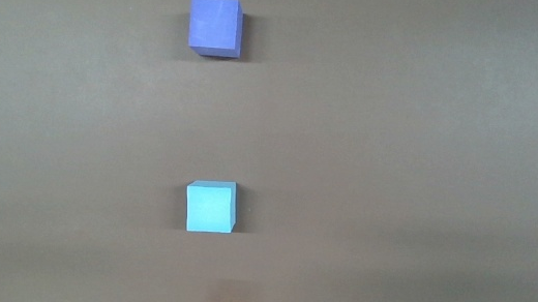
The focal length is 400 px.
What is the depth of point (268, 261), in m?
0.598
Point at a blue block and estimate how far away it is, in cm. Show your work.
Location: (215, 20)
Edges: (189, 25), (241, 28)
Apparent size = sqrt((241 - 189)^2 + (28 - 25)^2) = 52 px
True size: about 6.5 cm
Distance from the camera = focal length * true size / apparent size = 400 * 6.5 / 52 = 50.0 cm
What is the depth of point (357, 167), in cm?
56.3
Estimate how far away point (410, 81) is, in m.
0.538
